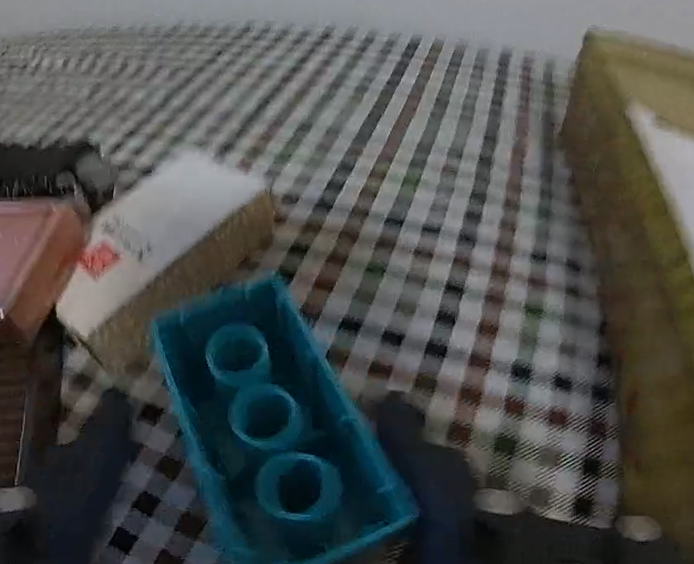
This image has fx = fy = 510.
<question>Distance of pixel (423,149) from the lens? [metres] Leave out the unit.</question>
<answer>0.201</answer>
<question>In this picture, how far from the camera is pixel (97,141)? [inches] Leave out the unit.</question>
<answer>8.4</answer>
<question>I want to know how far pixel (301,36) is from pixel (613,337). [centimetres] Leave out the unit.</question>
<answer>23.0</answer>
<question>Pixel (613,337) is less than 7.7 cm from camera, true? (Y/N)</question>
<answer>N</answer>
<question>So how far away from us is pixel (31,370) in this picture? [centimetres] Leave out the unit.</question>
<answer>13.2</answer>
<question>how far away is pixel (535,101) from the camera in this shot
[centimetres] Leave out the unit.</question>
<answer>22.5</answer>
